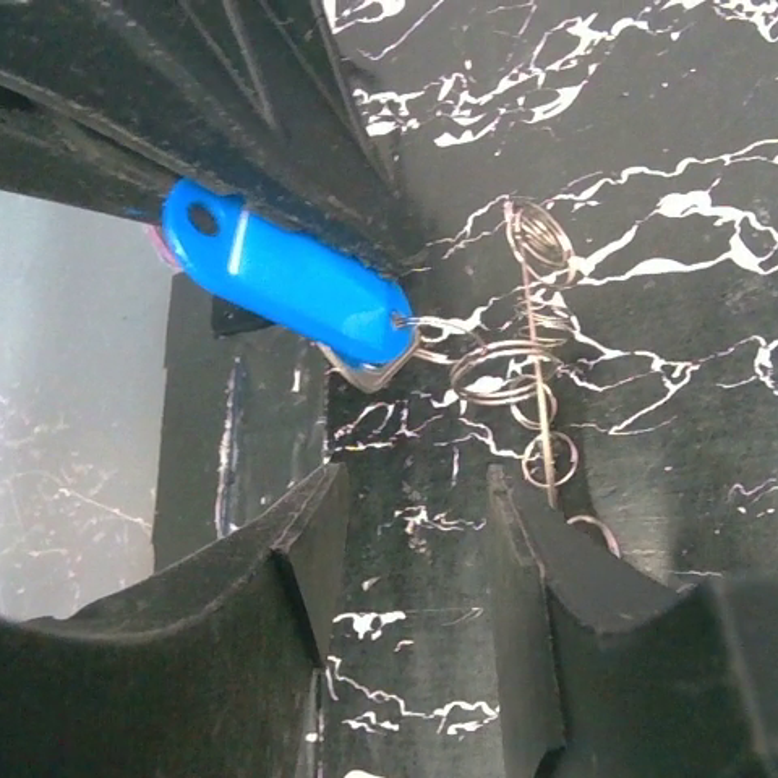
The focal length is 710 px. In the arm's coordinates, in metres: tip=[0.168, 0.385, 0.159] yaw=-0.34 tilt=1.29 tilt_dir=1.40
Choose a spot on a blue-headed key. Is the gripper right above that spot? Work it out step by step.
Blue-headed key: pixel (268, 268)
Where the gripper would land: (606, 559)
Gap right in the image ≈ 0.005 m, ignoring height (the point only appears left of the landing spot because of the viewpoint)
Gap up in the image ≈ 0.023 m
Image right, in the arm's axes = (cos(yaw), sin(yaw)) = (cos(-0.34), sin(-0.34)) = (0.943, -0.333)
Image up, in the arm's axes = (-sin(yaw), cos(yaw)) = (0.333, 0.943)
Move = gap right × image right + gap up × image up = 0.005 × (0.943, -0.333) + 0.023 × (0.333, 0.943) = (0.012, 0.020) m
Goal = tip + move = (0.168, 0.385) + (0.012, 0.020) = (0.180, 0.405) m
Length of the move = √(0.012² + 0.020²) = 0.023 m
Lined up (within 0.02 m)? 0.023 ≥ 0.02, so no
